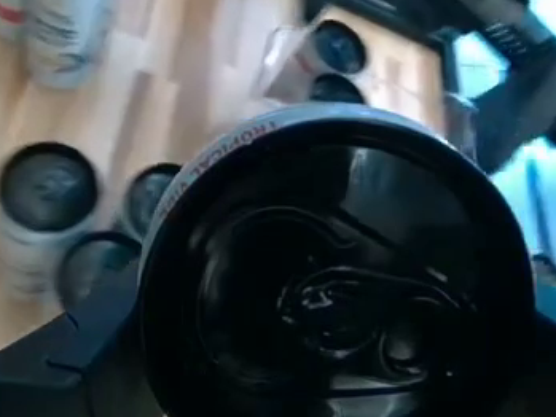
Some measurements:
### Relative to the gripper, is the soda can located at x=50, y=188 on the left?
yes

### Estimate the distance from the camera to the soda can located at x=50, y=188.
It's 27.9 centimetres away.

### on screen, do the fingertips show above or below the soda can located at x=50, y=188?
In the shot, the fingertips are below the soda can located at x=50, y=188.

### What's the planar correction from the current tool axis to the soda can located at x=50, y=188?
It's 12.9 centimetres to the left and 4.7 centimetres down.

